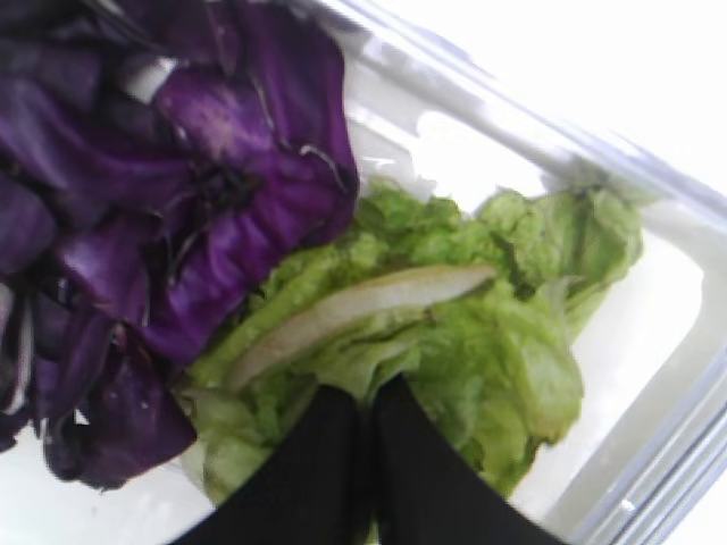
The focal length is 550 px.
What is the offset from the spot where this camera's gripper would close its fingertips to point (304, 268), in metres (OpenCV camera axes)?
(-0.013, -0.030, 0.003)

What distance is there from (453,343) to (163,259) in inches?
2.54

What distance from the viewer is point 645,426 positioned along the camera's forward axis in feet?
0.506

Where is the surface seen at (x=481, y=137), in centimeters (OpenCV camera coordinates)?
(2.6, -2.7, 12.9)

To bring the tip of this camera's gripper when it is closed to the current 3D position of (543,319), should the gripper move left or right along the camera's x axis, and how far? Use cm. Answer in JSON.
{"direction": "right", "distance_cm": 3.7}

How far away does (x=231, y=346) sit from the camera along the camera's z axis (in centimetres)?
12.3

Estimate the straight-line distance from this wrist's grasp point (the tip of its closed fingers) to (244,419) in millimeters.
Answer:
26

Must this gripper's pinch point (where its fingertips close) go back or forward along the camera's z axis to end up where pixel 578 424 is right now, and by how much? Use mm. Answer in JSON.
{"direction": "forward", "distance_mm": 35}

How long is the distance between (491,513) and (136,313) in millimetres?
89

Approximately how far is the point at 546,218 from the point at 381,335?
0.051m

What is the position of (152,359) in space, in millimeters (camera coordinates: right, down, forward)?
(-48, 23, 124)

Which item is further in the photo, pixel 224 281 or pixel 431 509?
pixel 224 281

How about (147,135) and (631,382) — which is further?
(631,382)

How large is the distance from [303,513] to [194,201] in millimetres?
70

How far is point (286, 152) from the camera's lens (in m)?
0.118

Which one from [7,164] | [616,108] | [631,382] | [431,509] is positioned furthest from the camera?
[631,382]

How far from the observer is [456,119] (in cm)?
12.7

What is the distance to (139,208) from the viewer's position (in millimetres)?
112

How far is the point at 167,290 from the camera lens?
0.405 feet

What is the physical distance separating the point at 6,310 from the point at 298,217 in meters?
0.070

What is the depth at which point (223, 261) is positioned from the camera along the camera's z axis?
0.401 feet

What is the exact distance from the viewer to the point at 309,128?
0.119 metres

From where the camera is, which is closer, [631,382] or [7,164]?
[7,164]

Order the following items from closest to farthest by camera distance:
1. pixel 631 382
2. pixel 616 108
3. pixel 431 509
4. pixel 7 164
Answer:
pixel 431 509 → pixel 7 164 → pixel 616 108 → pixel 631 382

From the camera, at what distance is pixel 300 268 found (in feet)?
0.405

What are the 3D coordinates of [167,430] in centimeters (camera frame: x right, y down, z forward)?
(-4.4, 3.9, 12.5)

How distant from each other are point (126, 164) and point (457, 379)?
0.078m
